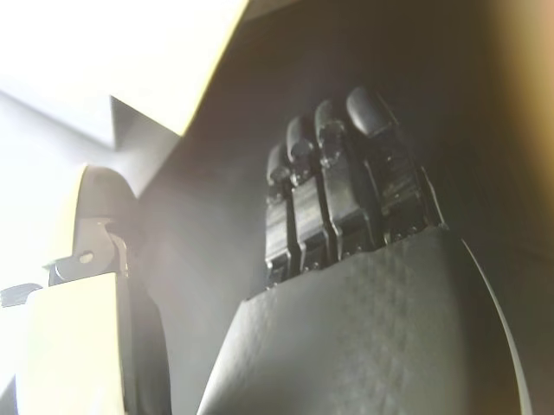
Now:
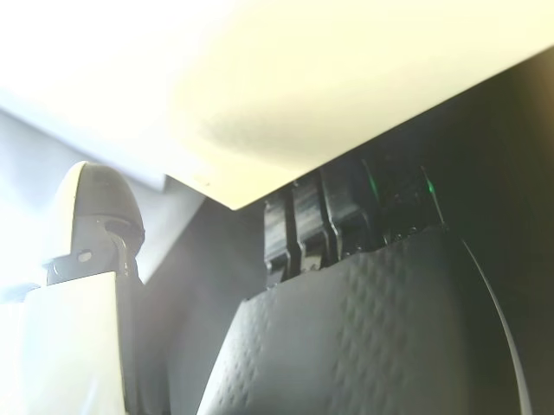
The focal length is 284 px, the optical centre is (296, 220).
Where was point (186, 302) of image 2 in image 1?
[145, 266]
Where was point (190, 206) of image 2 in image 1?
[148, 166]
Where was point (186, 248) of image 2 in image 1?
[145, 211]
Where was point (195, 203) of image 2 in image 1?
[154, 164]
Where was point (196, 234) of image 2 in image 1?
[156, 196]
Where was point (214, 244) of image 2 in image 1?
[175, 205]
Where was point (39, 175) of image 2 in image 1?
out of view
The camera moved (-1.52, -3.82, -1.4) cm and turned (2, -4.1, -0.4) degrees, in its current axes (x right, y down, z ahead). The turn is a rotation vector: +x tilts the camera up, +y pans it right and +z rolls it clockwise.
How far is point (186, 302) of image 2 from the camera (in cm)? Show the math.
Match in image 1: (145, 266)
Lens distortion: small
Corrected for the turn = (145, 266) rotated by (-2, 4.1, 0.4) degrees = (169, 274)
Parallax in y = 274 − 302 = -28 px
Pixels from centre = 274 − 220 = 54 px
Depth = (focal length × move down − pixels from centre × move ahead) / parallax = (284 × (-3.82) − 54 × (-1.4)) / (-28) = (-1084.88 − (-75.6)) / (-28) = -1009.28 / (-28) = 36.0 cm
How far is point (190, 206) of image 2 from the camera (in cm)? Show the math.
Match in image 1: (148, 166)
Lens distortion: small
Corrected for the turn = (148, 166) rotated by (-2, 4.1, 0.4) degrees = (174, 177)
Parallax in y = 177 − 206 = -29 px
Pixels from centre = 177 − 220 = -43 px
Depth = (focal length × move down − pixels from centre × move ahead) / parallax = (284 × (-3.82) − (-43) × (-1.4)) / (-29) = (-1084.88 − 60.2) / (-29) = -1145.08 / (-29) = 39.5 cm
